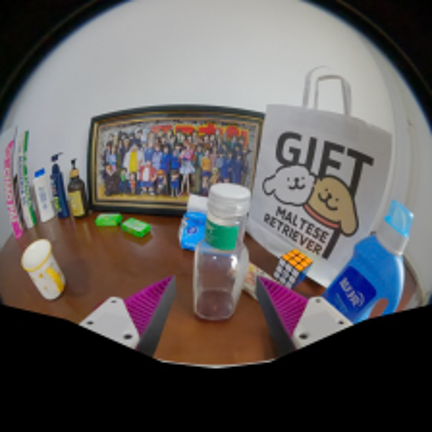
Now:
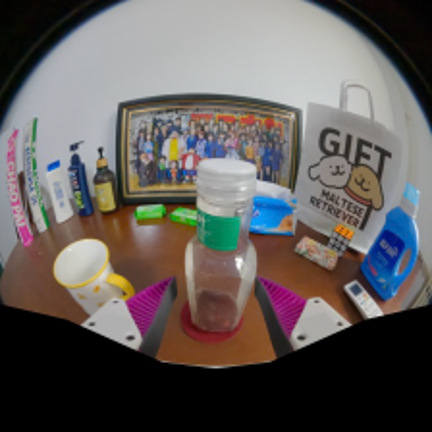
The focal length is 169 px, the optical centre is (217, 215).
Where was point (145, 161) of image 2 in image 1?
[110, 172]
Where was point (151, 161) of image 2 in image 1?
[114, 172]
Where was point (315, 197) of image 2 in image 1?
[269, 215]
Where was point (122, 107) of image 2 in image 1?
[94, 120]
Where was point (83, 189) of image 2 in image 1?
[61, 195]
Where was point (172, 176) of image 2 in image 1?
[131, 187]
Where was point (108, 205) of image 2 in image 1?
[79, 211]
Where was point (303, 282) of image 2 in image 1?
hidden
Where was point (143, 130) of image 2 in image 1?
[110, 143]
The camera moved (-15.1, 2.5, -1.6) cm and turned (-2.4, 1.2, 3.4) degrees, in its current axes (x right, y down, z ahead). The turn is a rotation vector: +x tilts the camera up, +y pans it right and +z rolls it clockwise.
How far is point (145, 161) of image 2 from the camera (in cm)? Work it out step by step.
In image 1: (110, 172)
Lens distortion: too large to triangulate
Estimated depth ≈ 46.5 cm
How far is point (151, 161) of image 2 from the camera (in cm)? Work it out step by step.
In image 1: (114, 172)
Lens distortion: too large to triangulate
Estimated depth ≈ 46.7 cm
